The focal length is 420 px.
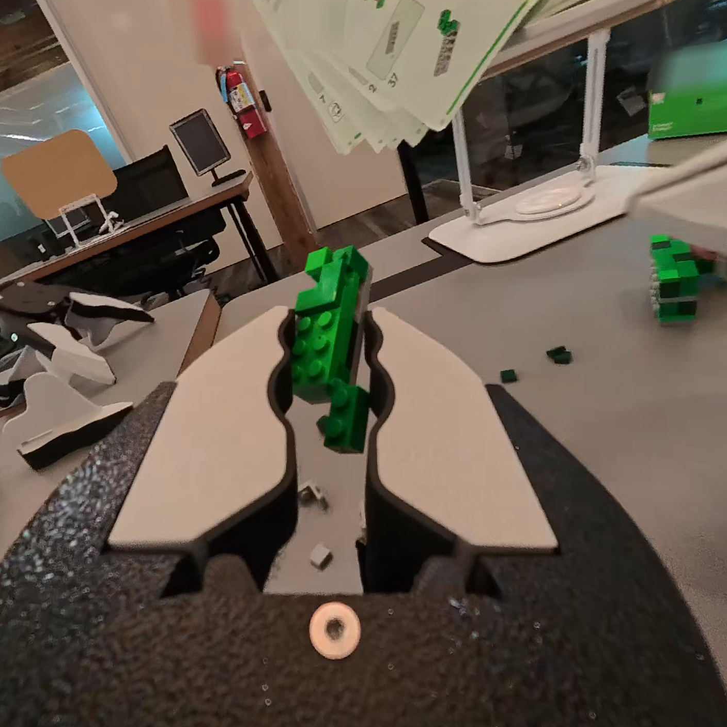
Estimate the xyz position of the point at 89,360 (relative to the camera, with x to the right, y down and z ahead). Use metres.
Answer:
(-0.250, -0.003, 0.357)

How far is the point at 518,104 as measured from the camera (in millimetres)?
2646

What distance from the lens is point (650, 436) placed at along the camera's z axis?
0.647 ft

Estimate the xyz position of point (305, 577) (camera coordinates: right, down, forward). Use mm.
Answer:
(-27, 94, 189)

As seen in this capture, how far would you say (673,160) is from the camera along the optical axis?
0.46 meters

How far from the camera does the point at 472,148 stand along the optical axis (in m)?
3.52

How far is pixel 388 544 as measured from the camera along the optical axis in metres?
0.08

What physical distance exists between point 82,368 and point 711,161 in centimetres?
42.3

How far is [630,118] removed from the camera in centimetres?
309.3

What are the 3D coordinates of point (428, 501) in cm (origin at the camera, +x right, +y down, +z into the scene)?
(1.0, 2.3, 7.2)

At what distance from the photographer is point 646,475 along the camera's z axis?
0.18 meters

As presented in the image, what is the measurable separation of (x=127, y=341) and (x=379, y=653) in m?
0.50

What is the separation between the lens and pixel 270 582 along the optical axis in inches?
7.53

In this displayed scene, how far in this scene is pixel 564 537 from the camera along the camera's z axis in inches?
2.69

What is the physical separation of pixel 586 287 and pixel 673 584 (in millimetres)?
289
